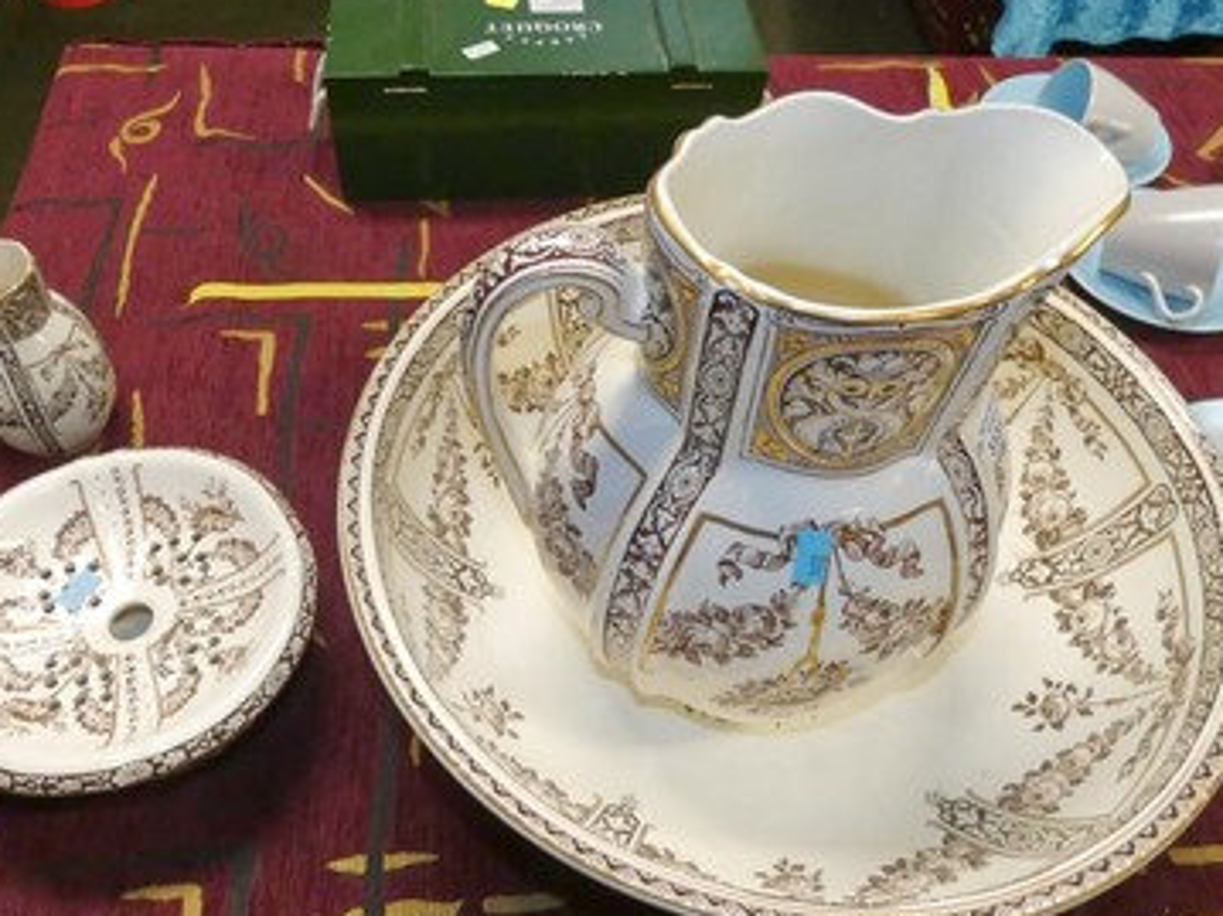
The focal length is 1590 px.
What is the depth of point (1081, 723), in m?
0.734
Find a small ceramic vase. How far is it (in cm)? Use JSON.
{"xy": [18, 349], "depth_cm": 85.7}
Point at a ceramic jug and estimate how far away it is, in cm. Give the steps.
Pixel: (788, 393)
Endpoints: (597, 658), (986, 107)
Size in the image = √((986 - 597)² + (658 - 107)²) = 674 px
Real size ≈ 28.3 cm
Distance = focal length · real size / size in the image = 1590 · 28.3 / 674 = 66.8 cm
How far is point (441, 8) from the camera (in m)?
1.049
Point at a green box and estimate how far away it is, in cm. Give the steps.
Pixel: (529, 86)
Endpoints: (328, 103), (764, 62)
Size in the image = √((764 - 328)² + (103 - 62)²) = 438 px
Real size ≈ 28.5 cm
Distance = focal length · real size / size in the image = 1590 · 28.5 / 438 = 103.5 cm
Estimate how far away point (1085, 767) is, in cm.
71.0
